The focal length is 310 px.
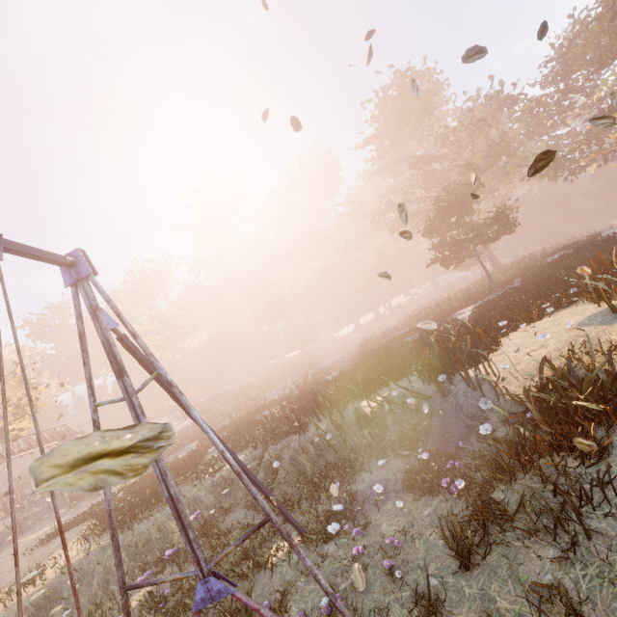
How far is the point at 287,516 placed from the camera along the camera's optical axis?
636cm

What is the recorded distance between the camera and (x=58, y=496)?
29.7m

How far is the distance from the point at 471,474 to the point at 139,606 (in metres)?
8.24

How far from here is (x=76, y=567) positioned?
9695 millimetres

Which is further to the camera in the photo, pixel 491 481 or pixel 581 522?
pixel 491 481

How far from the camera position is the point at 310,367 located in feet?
151

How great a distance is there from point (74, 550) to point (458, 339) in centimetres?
1707

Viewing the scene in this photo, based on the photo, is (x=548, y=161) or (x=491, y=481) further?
(x=491, y=481)

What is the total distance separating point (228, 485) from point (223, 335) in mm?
53736

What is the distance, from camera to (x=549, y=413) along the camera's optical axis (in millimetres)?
5656

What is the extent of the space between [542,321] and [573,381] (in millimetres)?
4677

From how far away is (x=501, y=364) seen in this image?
7.12m

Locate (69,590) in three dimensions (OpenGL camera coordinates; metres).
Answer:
(-7.13, -8.43, -9.22)

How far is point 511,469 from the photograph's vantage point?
17.0ft

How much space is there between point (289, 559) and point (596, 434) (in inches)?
236

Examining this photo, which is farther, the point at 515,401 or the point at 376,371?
the point at 376,371

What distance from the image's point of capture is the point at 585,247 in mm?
20281

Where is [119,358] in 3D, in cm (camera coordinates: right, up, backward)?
(-246, -64, -400)

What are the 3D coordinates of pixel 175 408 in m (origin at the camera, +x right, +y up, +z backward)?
(-22.76, -17.13, -52.97)

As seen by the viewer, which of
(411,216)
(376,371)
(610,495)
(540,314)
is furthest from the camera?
(411,216)

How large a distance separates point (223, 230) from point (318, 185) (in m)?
22.6

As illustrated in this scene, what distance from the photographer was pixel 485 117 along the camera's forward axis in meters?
34.5

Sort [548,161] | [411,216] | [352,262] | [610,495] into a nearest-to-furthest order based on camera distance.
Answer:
1. [548,161]
2. [610,495]
3. [411,216]
4. [352,262]
